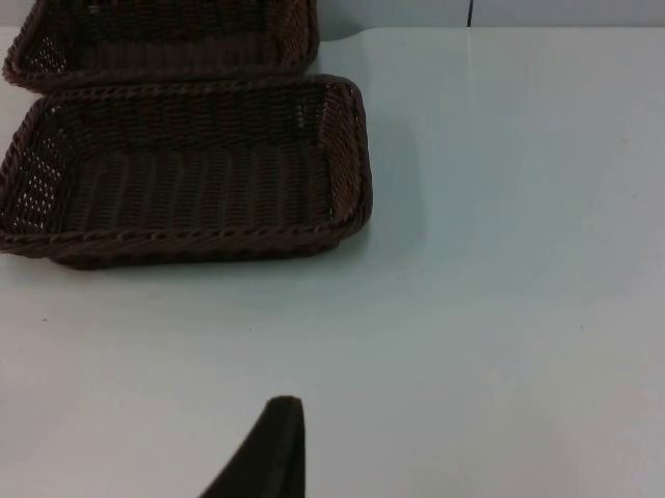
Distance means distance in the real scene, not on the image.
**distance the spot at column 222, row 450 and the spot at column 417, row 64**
About 46.0 centimeters, straight-line.

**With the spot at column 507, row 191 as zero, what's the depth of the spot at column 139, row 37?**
Around 16.7 centimeters deeper.

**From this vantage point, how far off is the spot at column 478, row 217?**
About 52.8 centimeters from the camera.

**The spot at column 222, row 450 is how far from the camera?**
Roughly 40.7 centimeters.

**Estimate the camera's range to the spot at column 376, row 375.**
43.6 centimeters or so.

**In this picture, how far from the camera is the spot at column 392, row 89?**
The spot at column 392, row 89 sits about 65.2 centimeters away.

